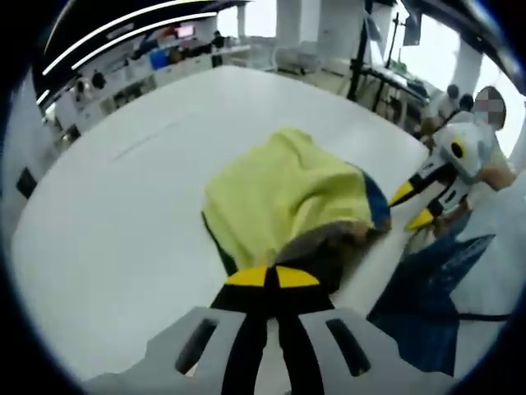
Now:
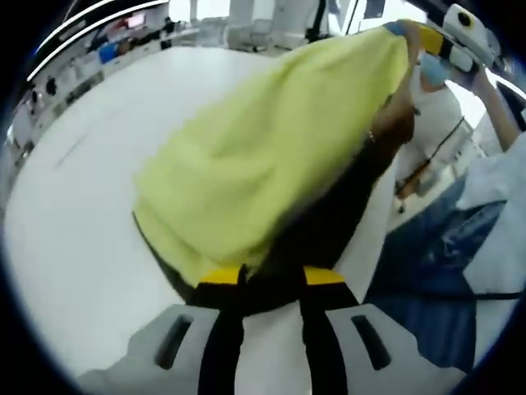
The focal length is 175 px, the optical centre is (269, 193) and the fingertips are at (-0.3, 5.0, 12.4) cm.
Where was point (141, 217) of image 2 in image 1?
[209, 217]
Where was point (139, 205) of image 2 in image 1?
[208, 206]
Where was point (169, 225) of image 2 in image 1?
[231, 227]
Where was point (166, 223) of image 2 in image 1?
[229, 225]
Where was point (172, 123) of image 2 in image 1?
[231, 141]
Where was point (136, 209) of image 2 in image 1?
[204, 209]
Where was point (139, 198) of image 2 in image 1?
[208, 201]
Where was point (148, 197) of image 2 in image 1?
[216, 201]
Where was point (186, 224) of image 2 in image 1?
[243, 229]
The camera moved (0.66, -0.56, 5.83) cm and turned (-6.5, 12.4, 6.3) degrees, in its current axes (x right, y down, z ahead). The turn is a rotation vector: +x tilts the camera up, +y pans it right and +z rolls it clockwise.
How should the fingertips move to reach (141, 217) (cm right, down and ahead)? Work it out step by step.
In image 1: (209, 217)
Lens distortion: too large to triangulate
Depth ≈ 14.0 cm
Right of the camera ≈ -12.9 cm
Down from the camera ≈ 2.5 cm
From the fingertips = (right, down, depth) - fingertips = (-12.9, 2.5, 14.0) - (-0.3, 5.0, 12.4) = (-12.6, -2.5, 1.6) cm
Between the fingers? no
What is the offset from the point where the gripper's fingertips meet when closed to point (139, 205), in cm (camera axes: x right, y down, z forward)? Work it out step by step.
In image 1: (208, 206)
Lens distortion: too large to triangulate
Depth ≈ 14.6 cm
Right of the camera ≈ -13.7 cm
Down from the camera ≈ 1.3 cm
From the fingertips = (right, down, depth) - fingertips = (-13.7, 1.3, 14.6) - (-0.3, 5.0, 12.4) = (-13.4, -3.7, 2.2) cm
Between the fingers? no
